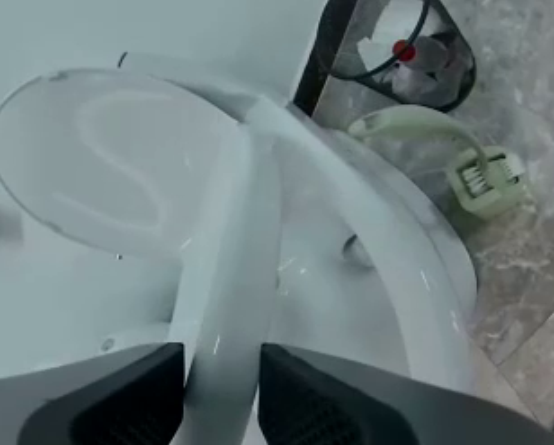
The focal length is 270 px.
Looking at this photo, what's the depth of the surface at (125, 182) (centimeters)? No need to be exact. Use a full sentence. The estimated depth of the surface at (125, 182) from the camera is 42 centimeters.
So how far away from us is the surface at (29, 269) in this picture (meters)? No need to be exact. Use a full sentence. The surface at (29, 269) appears at a camera distance of 0.69 meters.
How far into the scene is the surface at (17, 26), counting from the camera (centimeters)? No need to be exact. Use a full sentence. The range from the camera to the surface at (17, 26) is 35 centimeters.
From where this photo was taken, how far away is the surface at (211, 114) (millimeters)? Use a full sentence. Along the camera's viewing axis, the surface at (211, 114) is 384 millimeters out.
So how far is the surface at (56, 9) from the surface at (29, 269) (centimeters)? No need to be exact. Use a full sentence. Measured point to point, the surface at (56, 9) and the surface at (29, 269) are 82 centimeters apart.
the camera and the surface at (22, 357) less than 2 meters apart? yes
